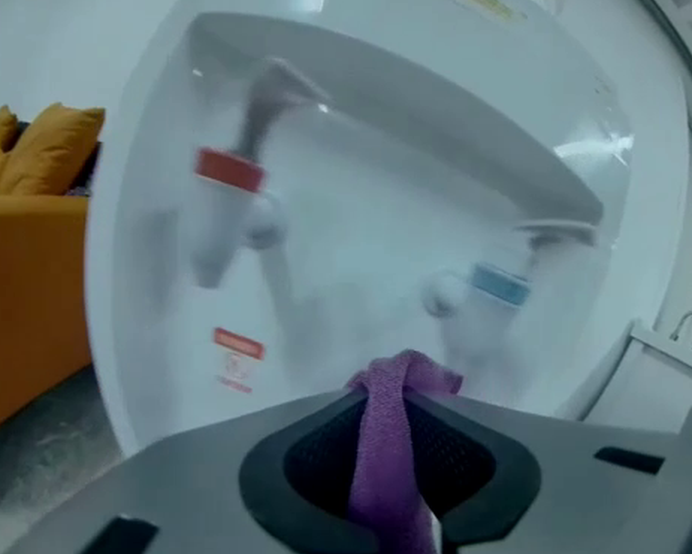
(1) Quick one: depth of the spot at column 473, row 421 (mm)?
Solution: 62 mm
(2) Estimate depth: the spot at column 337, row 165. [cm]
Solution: 11 cm
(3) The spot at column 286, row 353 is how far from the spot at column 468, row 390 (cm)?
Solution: 13 cm
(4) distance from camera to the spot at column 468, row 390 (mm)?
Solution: 132 mm
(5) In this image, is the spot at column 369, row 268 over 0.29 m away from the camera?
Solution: Nope
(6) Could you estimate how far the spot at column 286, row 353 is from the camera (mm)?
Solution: 133 mm
